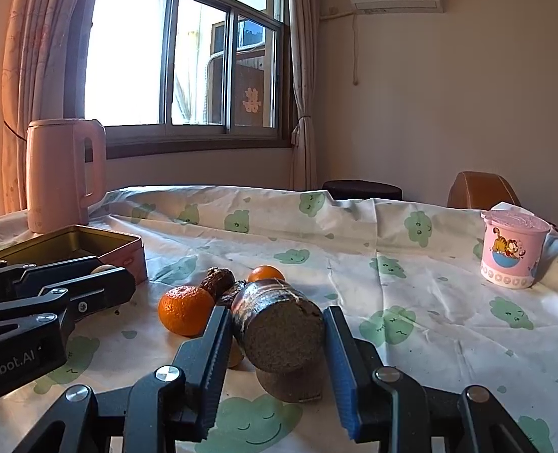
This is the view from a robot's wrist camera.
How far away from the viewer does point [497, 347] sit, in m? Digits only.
0.203
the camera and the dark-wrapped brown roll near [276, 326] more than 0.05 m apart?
Yes.
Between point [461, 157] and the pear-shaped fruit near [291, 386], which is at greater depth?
point [461, 157]
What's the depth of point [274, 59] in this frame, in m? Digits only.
2.249
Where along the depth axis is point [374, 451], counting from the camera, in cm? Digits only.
12.7
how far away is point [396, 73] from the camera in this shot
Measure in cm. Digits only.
219.7
